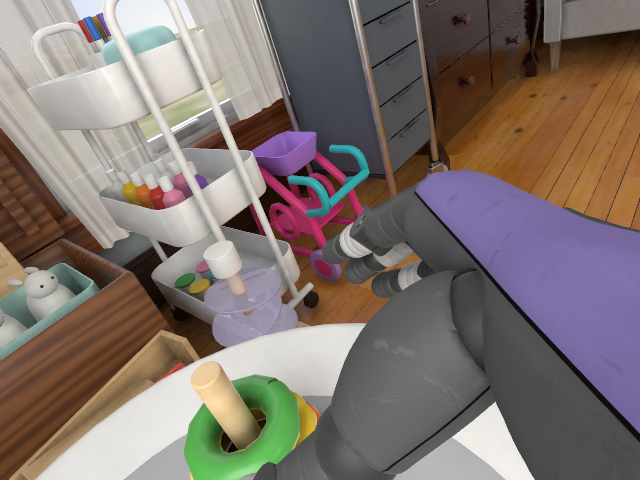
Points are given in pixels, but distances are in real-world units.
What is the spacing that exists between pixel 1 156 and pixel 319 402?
97.2cm

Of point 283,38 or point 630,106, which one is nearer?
point 283,38

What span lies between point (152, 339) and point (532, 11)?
2282 millimetres

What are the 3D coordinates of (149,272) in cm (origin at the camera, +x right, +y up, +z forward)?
(-56.4, -10.8, 133.2)

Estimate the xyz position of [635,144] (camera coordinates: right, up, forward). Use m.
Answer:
(1.079, 0.327, 1.376)

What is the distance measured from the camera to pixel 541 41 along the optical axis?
2671 mm

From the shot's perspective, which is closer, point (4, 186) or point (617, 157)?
point (4, 186)

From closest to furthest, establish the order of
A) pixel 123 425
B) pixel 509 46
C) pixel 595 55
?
pixel 123 425 → pixel 509 46 → pixel 595 55

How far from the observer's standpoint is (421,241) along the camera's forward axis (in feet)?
0.360

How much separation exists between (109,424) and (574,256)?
1.510ft

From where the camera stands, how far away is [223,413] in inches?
8.94

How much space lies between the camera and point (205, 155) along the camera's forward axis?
3.570ft

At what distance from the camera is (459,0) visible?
4.756 feet

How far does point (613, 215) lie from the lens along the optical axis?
1.119 metres

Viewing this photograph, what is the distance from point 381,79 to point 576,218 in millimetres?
1143

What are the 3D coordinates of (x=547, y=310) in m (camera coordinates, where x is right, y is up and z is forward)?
(0.035, -0.011, 0.061)

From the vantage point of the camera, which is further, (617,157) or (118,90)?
(617,157)

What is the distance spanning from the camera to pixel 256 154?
4.052ft

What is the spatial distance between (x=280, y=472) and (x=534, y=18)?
2.490m

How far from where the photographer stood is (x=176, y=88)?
0.752m

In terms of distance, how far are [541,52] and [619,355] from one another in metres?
3.005

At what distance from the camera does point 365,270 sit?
202mm

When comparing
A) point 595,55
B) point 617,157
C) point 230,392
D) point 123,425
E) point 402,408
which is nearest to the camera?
point 402,408
